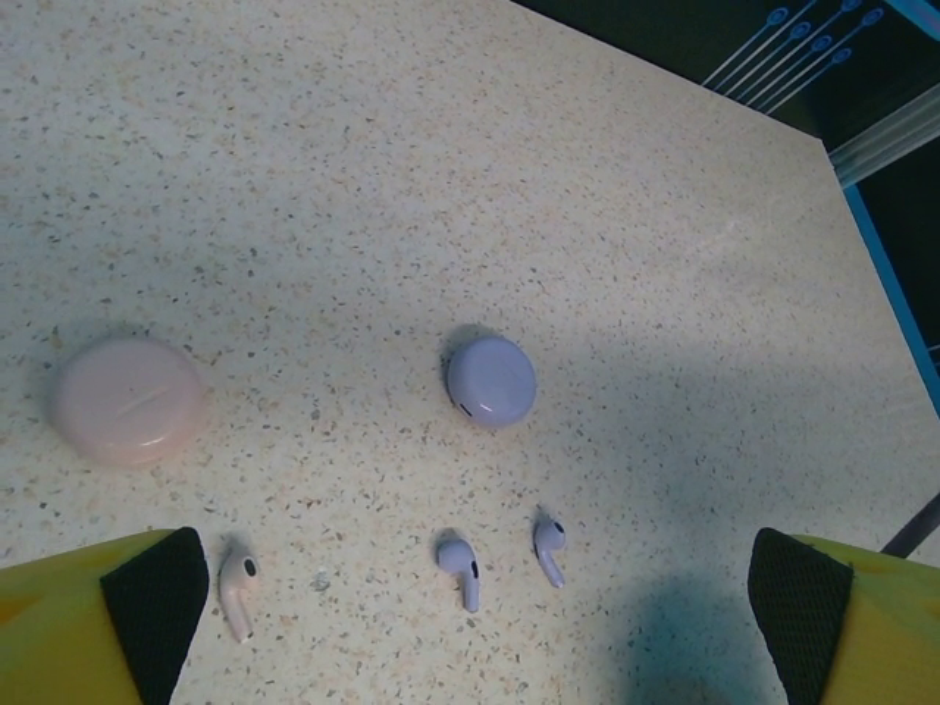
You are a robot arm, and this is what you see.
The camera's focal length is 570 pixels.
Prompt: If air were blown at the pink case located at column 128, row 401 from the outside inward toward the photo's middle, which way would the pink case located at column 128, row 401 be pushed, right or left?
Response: right

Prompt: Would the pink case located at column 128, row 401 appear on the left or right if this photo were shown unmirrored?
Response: left

